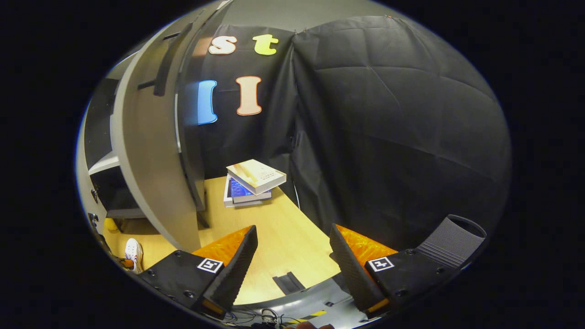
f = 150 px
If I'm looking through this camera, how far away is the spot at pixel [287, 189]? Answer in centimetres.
106.8cm.
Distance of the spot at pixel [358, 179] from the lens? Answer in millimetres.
669mm.
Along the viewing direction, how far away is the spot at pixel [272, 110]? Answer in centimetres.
91.9cm.
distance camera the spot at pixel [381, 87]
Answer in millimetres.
442mm.
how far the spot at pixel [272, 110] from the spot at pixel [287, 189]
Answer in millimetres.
656mm.
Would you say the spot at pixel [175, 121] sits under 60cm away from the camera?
Yes.
